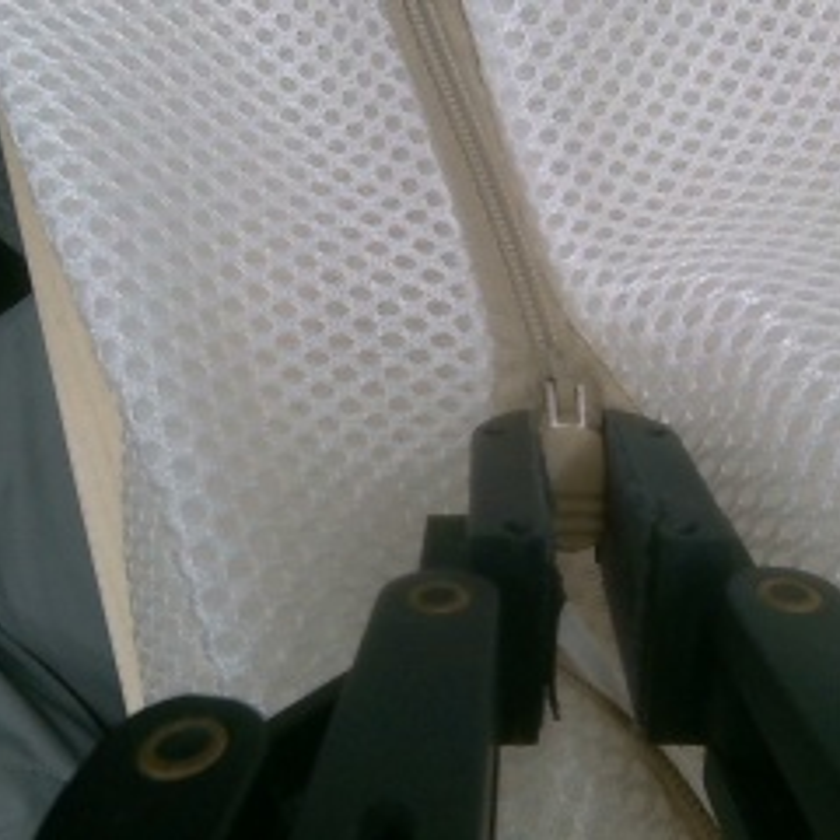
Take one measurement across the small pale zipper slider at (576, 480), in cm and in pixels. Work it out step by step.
True size ≈ 2.1 cm
Endpoints: (566, 388), (584, 548)
Size in the image = √((584 - 566)² + (548 - 388)²) = 161 px
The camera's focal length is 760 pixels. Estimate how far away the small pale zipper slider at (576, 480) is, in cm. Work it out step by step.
Distance from the camera = focal length × true size / size in the image = 760 × 2.1 / 161 = 9.9 cm
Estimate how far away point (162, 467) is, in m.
0.09
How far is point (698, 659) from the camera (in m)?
0.07
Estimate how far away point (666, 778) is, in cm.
9.0
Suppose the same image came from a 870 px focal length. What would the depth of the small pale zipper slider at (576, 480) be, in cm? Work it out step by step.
Distance from the camera = focal length × true size / size in the image = 870 × 2.1 / 161 = 11.3 cm
